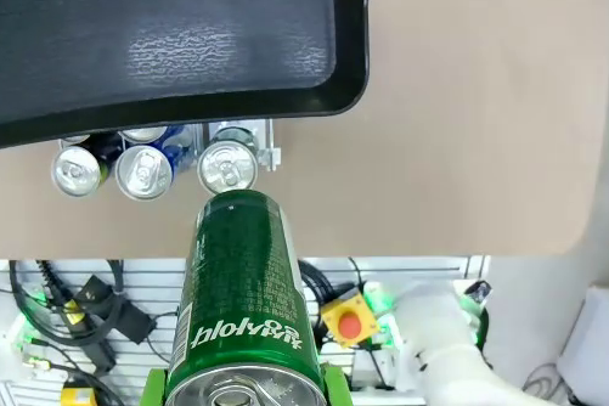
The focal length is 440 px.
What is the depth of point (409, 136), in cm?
49.8
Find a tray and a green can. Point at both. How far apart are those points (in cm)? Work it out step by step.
Tray: pixel (54, 43), depth ~ 30.3 cm
Green can: pixel (246, 404), depth ~ 11.5 cm
Difference in the image plane ~ 26.3 cm
Depth difference = 30.3 - 11.5 = 18.8 cm
Distance = sqrt(difference in the image plane**2 + depth difference**2) = sqrt(26.3**2 + 18.8**2) = 32.3 cm
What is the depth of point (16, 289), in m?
0.741
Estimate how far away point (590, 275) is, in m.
1.582
